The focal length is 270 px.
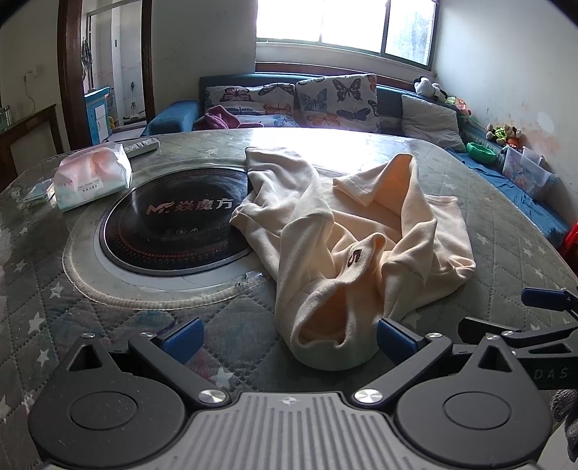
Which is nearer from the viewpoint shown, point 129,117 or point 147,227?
point 147,227

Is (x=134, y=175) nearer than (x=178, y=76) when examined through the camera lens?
Yes

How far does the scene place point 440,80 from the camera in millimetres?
2266

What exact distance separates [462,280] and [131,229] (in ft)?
1.214

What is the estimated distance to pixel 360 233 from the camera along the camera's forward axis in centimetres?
27.6

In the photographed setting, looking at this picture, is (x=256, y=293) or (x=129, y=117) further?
(x=129, y=117)

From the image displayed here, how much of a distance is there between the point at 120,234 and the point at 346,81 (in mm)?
1917

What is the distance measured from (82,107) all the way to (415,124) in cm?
287.8

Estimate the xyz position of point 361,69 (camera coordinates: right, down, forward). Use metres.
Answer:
(0.736, -1.923, 2.228)

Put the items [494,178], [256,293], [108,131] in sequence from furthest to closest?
1. [108,131]
2. [494,178]
3. [256,293]

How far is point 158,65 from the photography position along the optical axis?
4.661ft

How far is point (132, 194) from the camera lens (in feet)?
1.099

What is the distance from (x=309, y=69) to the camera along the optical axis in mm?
1937

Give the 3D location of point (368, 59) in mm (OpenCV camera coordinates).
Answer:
(815, -2031, 2167)

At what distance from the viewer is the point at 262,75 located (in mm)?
1600

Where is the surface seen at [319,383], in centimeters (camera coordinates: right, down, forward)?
(2.0, 8.8, 16.6)

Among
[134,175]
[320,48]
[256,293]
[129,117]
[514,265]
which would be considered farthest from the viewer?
[129,117]

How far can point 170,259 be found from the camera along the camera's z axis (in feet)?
0.803

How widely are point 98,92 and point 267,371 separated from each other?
3.352 m

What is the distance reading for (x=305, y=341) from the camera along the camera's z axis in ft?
0.562

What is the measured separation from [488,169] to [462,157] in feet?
0.773

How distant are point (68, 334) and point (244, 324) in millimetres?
159

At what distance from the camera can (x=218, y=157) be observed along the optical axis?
17.09 inches
